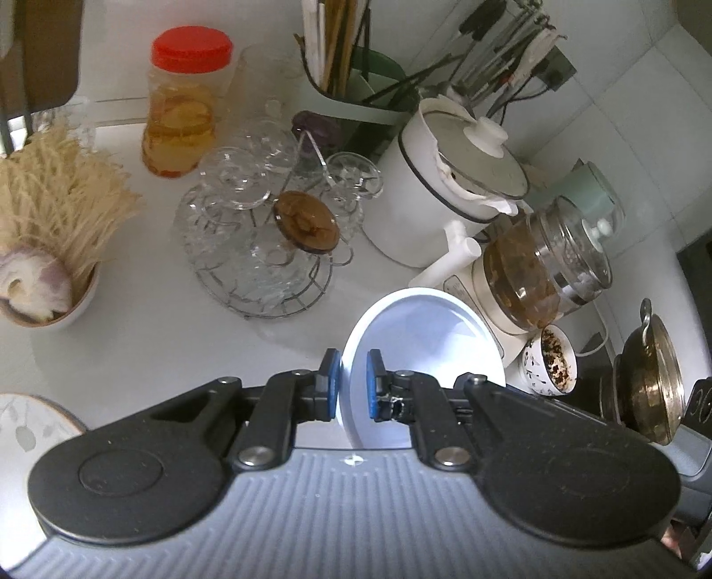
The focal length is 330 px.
range offset pixel column 289, row 47 behind pixel column 203, row 89: 5.5 cm
distance camera to pixel column 549, row 296: 38.5 cm
camera depth of pixel column 165, row 291: 29.7 cm
pixel column 241, row 53 depth value: 29.5 cm
lens-to-pixel column 269, row 445 distance: 6.4 cm
range to pixel column 210, row 51: 25.3 cm
pixel column 549, row 296 to pixel column 203, row 89 dist: 47.9 cm
